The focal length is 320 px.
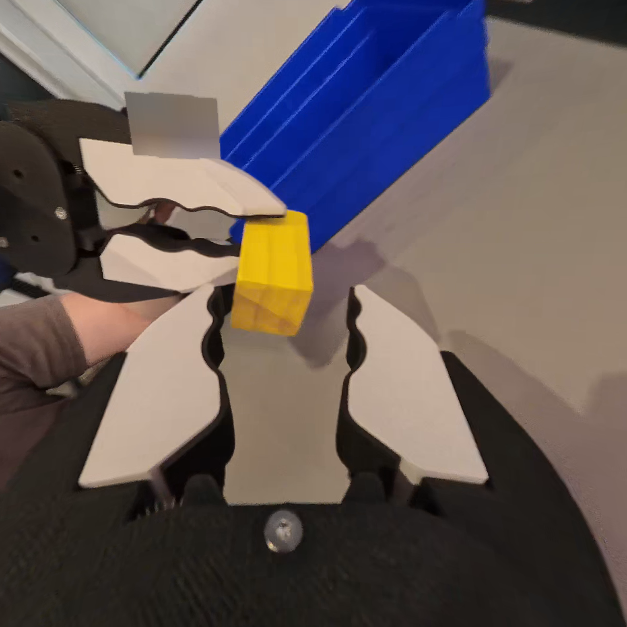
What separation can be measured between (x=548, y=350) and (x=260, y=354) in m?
0.249

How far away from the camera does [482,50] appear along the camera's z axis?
0.928 feet

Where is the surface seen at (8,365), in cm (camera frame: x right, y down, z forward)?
(-35.3, 5.9, 34.9)

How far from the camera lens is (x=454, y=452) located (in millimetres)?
69

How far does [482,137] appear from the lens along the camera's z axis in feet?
1.016

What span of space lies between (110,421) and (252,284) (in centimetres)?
7.1

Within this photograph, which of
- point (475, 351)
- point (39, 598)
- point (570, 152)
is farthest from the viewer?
point (570, 152)

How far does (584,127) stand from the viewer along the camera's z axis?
261mm

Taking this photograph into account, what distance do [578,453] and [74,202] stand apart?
28.8cm

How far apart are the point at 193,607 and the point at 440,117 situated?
1.239 feet

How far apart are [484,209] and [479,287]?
74 mm

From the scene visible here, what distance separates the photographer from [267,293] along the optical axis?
130mm

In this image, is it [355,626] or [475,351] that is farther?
[475,351]

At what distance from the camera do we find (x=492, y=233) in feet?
0.871

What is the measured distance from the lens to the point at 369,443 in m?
0.070

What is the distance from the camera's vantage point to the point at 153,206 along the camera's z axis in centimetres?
20.7

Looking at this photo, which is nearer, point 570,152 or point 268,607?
point 268,607

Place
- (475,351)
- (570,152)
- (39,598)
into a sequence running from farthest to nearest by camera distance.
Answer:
1. (570,152)
2. (475,351)
3. (39,598)

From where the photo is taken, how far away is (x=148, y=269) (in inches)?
6.19

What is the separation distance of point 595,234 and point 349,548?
265 millimetres

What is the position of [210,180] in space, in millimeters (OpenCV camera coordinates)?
(-45, -58, 136)

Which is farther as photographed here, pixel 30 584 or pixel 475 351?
pixel 475 351

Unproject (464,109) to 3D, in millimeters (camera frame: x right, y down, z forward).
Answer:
(144, -198, 320)
